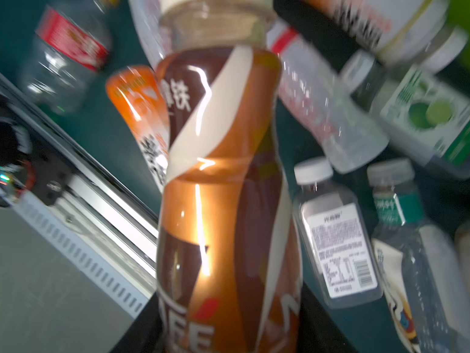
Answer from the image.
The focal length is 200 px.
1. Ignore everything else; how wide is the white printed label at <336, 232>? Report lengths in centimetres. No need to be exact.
Best guess: 5 centimetres.
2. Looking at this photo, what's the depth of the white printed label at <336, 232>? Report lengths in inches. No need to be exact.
9 inches or so.
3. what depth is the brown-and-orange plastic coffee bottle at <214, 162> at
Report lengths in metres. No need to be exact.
That's 0.06 metres.
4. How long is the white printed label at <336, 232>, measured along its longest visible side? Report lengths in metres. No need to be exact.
My estimate is 0.09 metres.
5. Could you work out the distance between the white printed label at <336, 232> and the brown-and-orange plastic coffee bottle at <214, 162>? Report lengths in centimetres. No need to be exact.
About 21 centimetres, straight-line.
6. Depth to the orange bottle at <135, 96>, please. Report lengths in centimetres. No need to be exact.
The camera is 23 centimetres from the orange bottle at <135, 96>.
